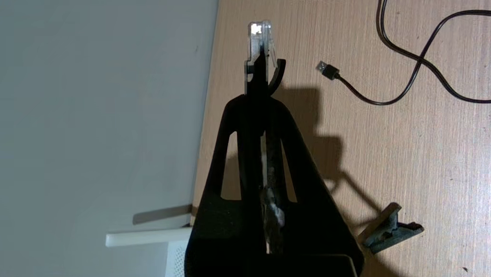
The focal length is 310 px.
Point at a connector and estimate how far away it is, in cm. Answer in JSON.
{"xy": [326, 69], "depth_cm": 40.7}
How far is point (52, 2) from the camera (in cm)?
29.0
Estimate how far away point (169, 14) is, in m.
0.435
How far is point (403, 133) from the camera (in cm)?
34.7
